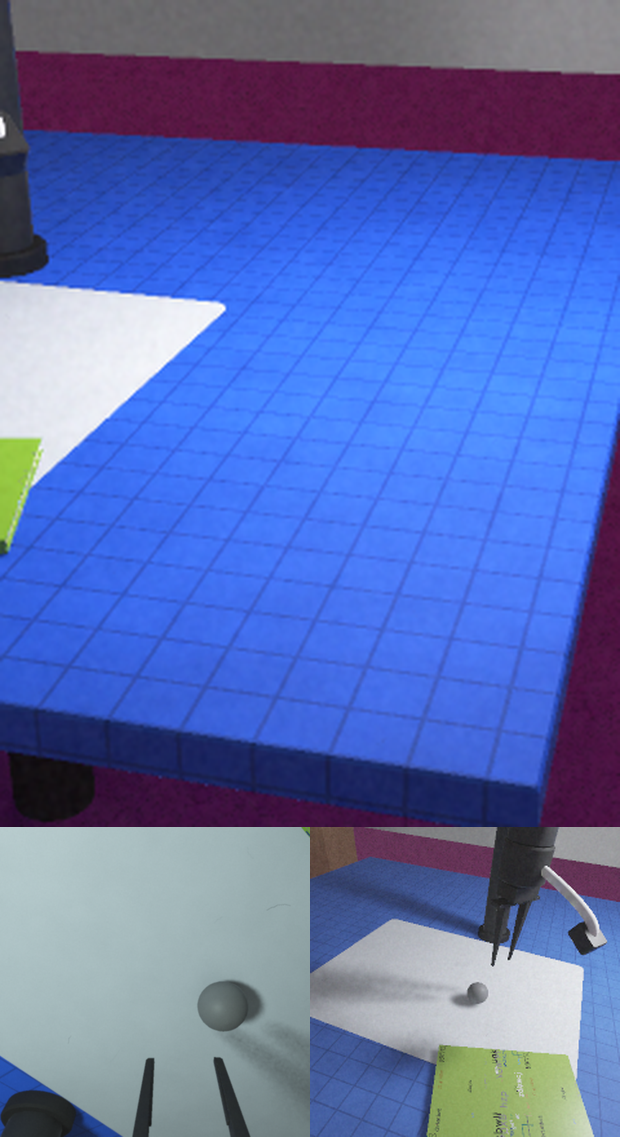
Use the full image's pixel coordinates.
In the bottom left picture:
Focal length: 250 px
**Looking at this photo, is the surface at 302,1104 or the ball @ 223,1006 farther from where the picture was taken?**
The surface at 302,1104 is deeper.

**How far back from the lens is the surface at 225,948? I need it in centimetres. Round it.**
Maybe 21 centimetres.

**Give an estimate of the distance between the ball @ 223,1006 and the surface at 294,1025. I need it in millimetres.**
Around 110 millimetres, point to point.

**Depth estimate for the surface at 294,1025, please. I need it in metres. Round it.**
About 0.25 metres.

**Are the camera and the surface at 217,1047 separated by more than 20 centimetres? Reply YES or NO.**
YES

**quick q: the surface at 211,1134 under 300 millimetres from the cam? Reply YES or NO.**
NO

